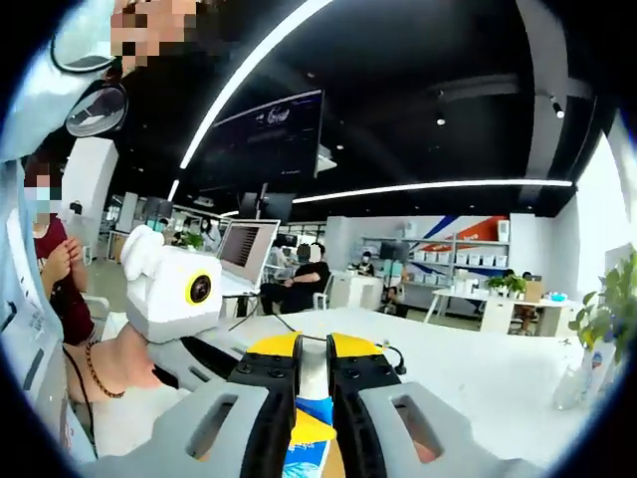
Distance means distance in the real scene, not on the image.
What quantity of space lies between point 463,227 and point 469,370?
16.031 feet

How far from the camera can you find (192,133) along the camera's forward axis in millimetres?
2911

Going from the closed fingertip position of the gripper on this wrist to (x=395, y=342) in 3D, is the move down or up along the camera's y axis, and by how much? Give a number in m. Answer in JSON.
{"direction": "down", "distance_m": 0.293}

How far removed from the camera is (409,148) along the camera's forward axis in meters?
2.913

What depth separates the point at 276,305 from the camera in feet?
7.837

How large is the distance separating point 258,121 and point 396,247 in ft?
12.030

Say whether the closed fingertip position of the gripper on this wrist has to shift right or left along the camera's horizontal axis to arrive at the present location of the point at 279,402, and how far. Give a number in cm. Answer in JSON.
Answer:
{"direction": "left", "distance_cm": 2.3}

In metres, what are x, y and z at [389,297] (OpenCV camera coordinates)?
(1.470, 1.136, 3.904)

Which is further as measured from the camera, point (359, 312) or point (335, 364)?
point (359, 312)

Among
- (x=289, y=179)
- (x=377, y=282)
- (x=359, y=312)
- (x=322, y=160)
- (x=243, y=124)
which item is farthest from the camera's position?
(x=377, y=282)

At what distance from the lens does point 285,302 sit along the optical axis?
2.284m

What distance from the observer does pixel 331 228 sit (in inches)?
237.37

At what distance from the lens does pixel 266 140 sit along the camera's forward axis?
69.7 cm

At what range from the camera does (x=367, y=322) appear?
869mm

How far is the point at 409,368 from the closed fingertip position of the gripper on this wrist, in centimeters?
46.1

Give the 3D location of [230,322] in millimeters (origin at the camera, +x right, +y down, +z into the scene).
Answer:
(-281, 271, 619)

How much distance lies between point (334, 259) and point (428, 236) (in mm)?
2585

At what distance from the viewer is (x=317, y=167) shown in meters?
0.621

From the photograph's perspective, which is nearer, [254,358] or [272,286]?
[254,358]

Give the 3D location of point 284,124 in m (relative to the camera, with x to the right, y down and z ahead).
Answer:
(-0.112, -0.410, 0.667)

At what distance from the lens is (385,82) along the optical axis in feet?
5.880

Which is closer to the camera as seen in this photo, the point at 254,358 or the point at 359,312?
the point at 254,358

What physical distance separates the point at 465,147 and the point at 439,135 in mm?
505

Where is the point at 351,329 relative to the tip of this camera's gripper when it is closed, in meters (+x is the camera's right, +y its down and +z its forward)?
(0.128, 0.287, 0.625)

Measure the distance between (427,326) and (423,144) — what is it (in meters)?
2.881

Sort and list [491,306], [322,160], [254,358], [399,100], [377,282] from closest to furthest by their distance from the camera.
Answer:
[254,358], [491,306], [399,100], [322,160], [377,282]

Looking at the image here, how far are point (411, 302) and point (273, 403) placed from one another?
5.183 m
